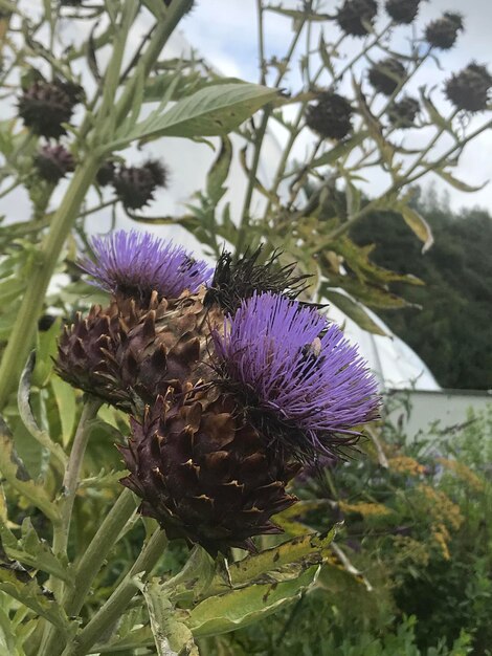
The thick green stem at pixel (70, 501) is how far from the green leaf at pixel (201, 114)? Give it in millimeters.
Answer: approximately 228 mm
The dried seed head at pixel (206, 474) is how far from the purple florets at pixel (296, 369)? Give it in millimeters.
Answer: approximately 52 mm
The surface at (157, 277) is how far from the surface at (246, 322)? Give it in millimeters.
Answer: approximately 109 mm
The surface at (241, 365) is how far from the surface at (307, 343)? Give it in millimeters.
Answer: approximately 27 mm
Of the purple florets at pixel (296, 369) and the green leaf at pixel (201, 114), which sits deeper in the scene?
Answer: the green leaf
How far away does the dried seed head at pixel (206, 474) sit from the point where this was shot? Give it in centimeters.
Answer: approximately 42.6 cm
